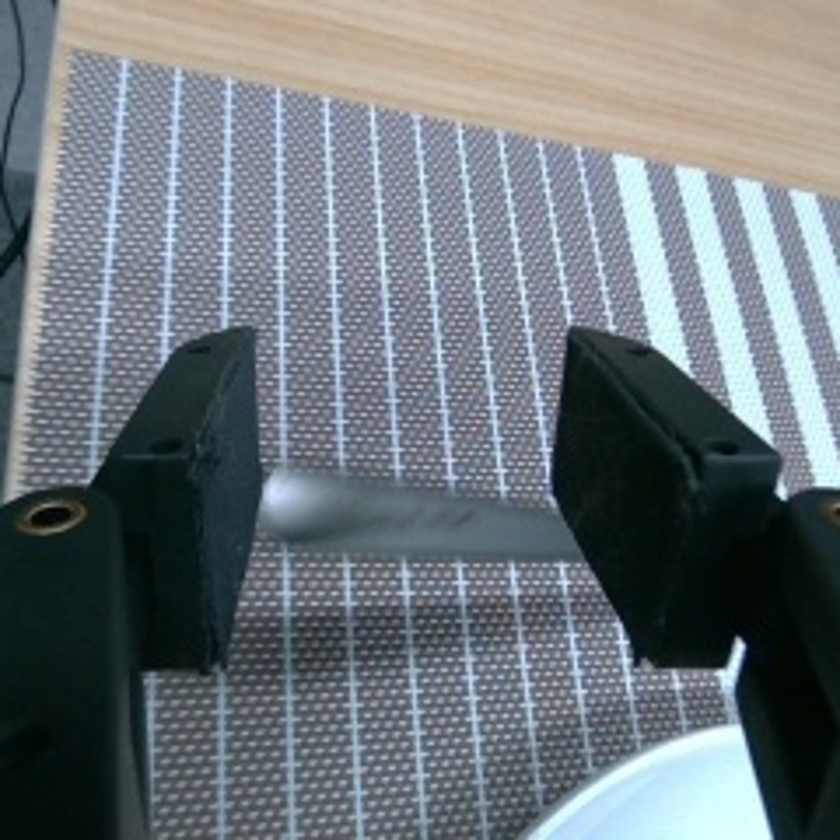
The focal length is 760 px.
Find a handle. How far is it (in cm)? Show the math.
Location: (411, 519)
Endpoints: (415, 558), (425, 492)
Size in the image = sqrt((425 - 415)^2 + (558 - 492)^2) = 67 px
True size ≈ 1.5 cm
Distance = focal length * true size / size in the image = 760 * 1.5 / 67 = 17.0 cm
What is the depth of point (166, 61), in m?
0.196
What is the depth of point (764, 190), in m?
0.247
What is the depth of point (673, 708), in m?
0.172
